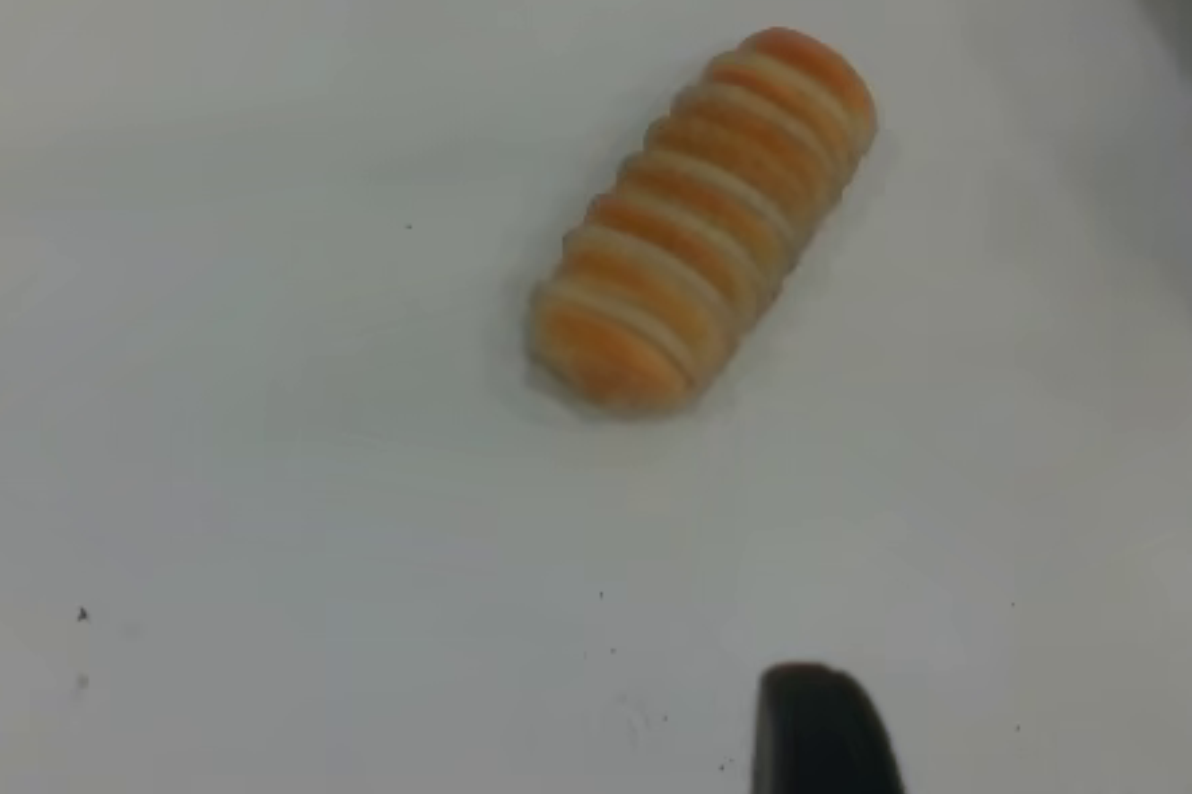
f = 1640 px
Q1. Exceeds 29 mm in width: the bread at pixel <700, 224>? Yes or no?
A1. yes

